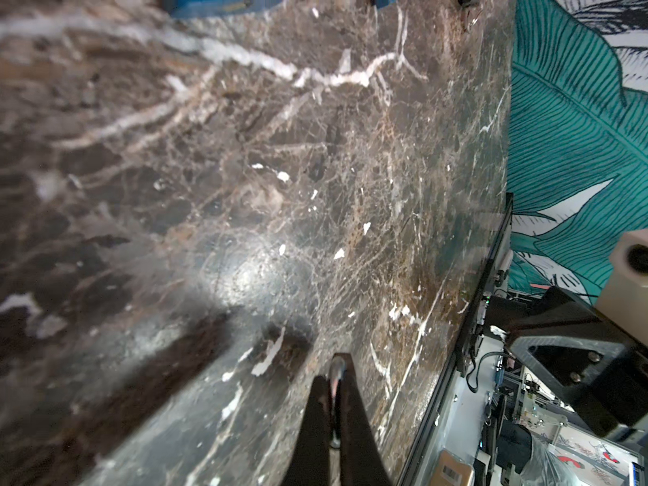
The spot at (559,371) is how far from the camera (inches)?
8.4 in

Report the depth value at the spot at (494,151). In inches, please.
16.1 in

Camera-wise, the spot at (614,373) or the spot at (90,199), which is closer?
the spot at (90,199)

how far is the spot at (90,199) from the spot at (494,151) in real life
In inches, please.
19.1 in

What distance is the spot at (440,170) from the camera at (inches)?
9.6 in

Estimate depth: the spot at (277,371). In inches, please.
5.0 in

